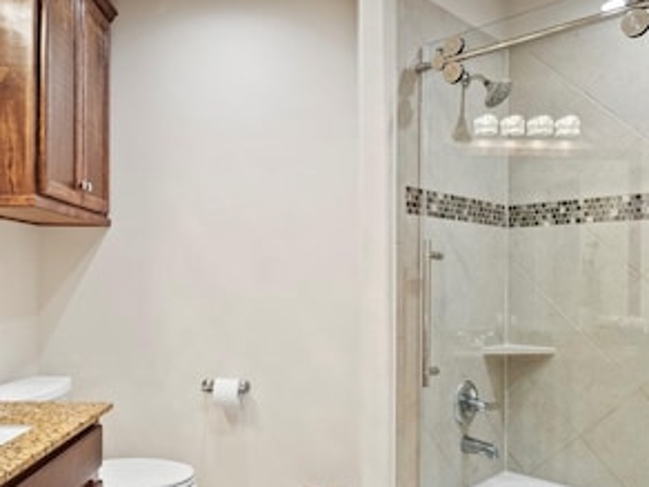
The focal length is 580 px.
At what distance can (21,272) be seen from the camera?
8.13 ft

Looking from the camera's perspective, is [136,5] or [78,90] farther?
[136,5]

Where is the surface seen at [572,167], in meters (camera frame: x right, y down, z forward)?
(0.97, -0.29, 2.40)

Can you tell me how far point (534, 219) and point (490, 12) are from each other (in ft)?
3.17

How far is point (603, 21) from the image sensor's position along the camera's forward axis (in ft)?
6.78

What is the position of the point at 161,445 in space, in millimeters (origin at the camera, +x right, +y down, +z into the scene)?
(-774, 958, 2642)

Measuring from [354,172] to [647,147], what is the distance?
1180 mm

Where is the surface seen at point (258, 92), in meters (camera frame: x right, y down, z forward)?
(-0.32, -0.69, 2.78)

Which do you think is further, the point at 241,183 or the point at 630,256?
the point at 241,183

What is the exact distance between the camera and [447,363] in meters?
2.30

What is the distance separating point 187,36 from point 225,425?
6.00ft

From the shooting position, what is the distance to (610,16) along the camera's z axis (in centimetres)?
200

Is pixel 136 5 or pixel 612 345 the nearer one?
pixel 612 345

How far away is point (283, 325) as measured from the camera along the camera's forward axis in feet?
8.92

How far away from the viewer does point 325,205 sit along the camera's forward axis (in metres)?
2.76

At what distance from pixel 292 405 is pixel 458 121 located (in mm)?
1452

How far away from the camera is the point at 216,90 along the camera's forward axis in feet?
9.10

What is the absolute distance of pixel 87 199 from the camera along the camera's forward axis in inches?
92.7

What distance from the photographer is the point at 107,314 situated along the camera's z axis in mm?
2666

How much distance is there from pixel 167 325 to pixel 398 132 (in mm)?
1369

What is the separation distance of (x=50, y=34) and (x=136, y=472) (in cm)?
167
